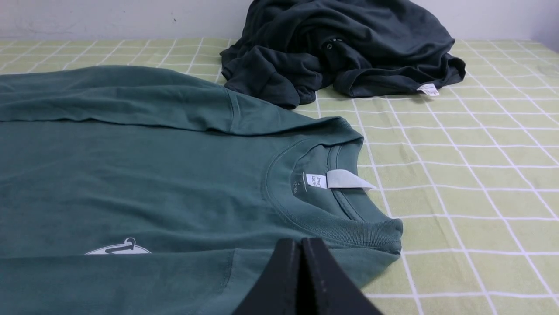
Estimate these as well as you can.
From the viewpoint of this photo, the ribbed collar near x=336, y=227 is 0.328 m away.
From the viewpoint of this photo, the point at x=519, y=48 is 0.707 m away.
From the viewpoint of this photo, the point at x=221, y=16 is 0.725 m away.
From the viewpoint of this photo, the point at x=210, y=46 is 0.699 m away.
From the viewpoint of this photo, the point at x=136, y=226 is 0.328 m away.
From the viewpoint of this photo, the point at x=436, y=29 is 0.589 m away.
